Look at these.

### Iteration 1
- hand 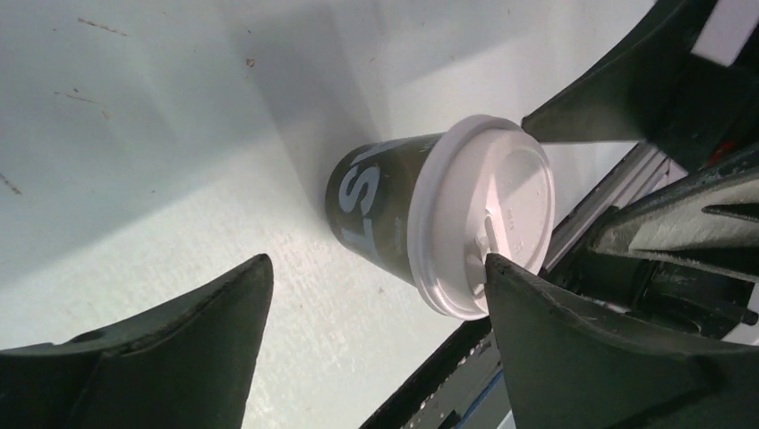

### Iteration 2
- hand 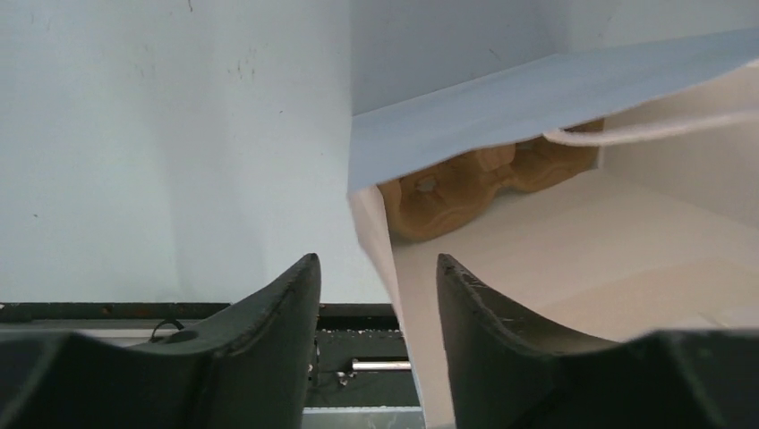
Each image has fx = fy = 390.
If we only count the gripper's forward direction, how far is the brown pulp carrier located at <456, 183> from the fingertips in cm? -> 16.2 centimetres.
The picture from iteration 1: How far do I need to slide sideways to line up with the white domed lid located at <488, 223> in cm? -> 4.3 centimetres to the right.
